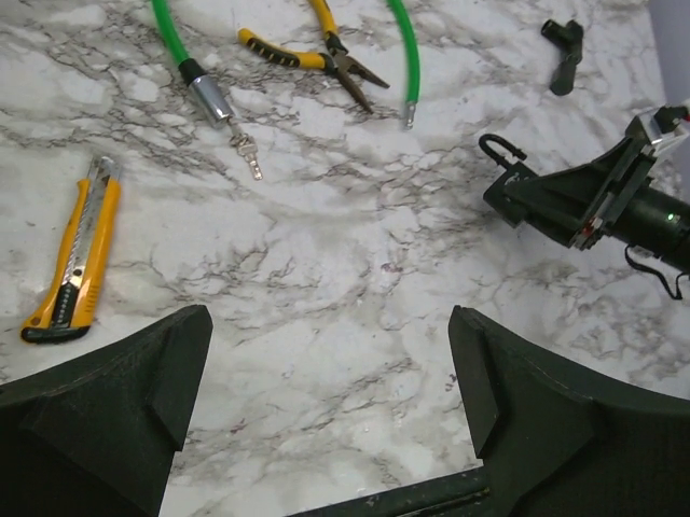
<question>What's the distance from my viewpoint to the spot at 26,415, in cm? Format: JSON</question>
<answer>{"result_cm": 6.5}</answer>
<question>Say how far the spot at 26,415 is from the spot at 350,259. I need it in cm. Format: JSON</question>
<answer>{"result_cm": 34.9}</answer>
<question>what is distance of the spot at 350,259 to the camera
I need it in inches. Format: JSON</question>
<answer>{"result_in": 16.1}</answer>
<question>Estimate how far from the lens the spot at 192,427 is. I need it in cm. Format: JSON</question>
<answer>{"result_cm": 32.7}</answer>
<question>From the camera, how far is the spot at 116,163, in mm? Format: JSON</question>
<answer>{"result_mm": 333}</answer>
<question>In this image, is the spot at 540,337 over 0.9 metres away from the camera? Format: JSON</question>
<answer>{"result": false}</answer>
